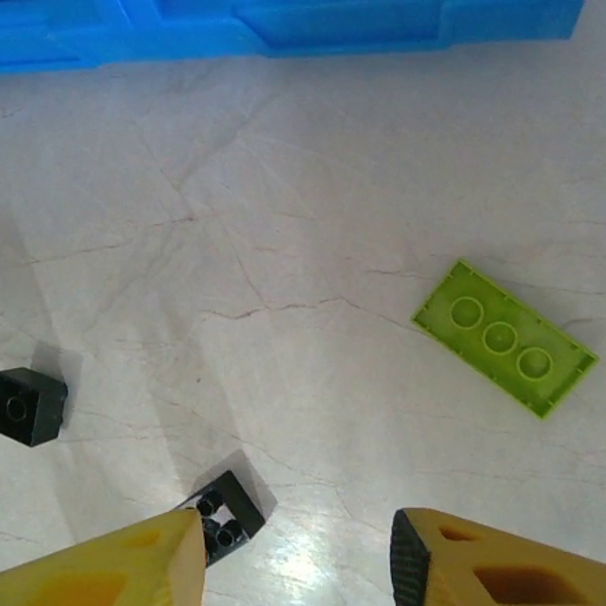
After a 0.2m push forward along its pointing axis, is the end effector still shy of the lime brick near (504, 336)?
Answer:
No
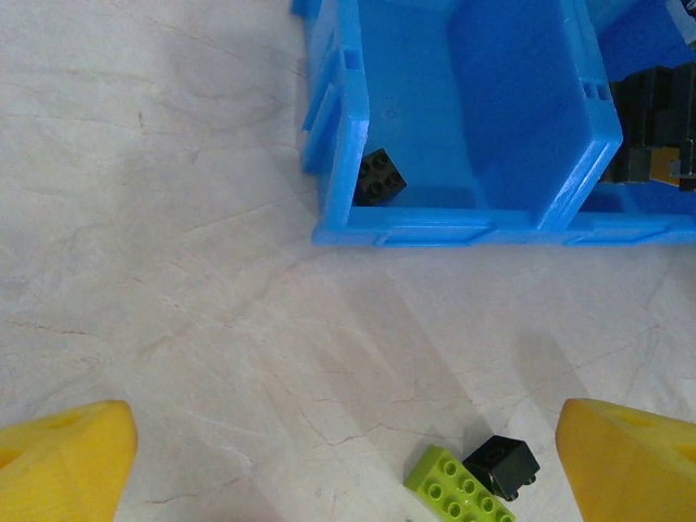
After a 0.4m push forward along its pointing axis, is the end effector still shy of the binned black cube near (377, 176)?
Answer:
No
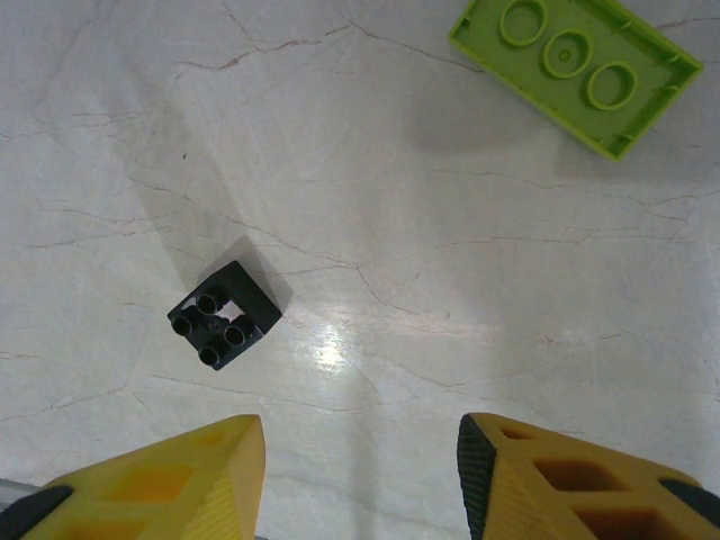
After a 0.046m push forward along its pointing axis, is the end effector still shy of the black brick near (223, 316)?
Answer:
Yes
